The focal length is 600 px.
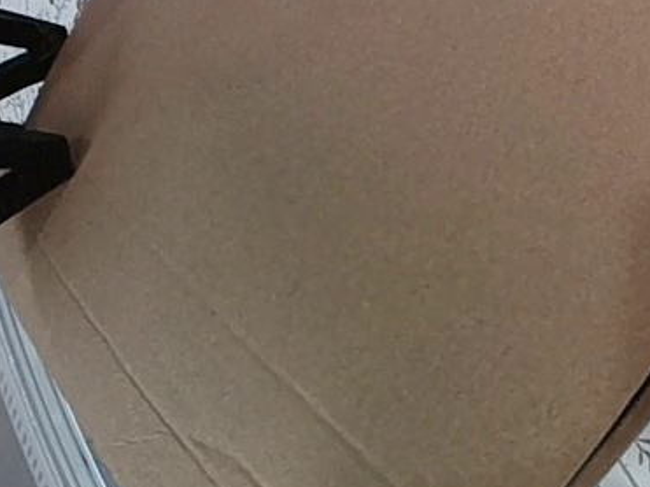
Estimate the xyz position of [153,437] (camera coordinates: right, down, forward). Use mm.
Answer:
(-37, 40, 119)

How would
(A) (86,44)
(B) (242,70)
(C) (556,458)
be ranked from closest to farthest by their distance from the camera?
(C) (556,458) < (B) (242,70) < (A) (86,44)

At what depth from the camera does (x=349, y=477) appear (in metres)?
0.088

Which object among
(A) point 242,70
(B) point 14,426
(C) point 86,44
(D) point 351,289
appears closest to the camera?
(D) point 351,289

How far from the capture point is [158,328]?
0.401 feet

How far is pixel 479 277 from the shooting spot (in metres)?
0.081

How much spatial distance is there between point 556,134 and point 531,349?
3.0 cm

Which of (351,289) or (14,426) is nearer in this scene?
(351,289)

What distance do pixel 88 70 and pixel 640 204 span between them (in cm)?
15.1

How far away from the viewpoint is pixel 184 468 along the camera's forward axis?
11.1 cm

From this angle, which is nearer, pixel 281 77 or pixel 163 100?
pixel 281 77

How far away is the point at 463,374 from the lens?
80 mm

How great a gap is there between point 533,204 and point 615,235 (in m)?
0.012

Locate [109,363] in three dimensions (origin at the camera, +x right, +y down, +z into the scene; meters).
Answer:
(-0.051, 0.027, 0.132)

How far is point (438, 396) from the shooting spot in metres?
0.081

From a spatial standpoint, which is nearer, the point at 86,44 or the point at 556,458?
the point at 556,458

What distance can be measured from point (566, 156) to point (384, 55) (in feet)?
0.122

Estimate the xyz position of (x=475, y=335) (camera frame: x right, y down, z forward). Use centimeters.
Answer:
(2.1, 1.3, 8.0)

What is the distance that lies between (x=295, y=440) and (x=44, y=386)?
0.330 meters

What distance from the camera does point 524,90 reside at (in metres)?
0.083

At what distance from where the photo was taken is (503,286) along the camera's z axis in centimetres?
7.8

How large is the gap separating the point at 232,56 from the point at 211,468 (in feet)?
0.273

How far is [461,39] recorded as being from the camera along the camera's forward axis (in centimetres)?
9.1
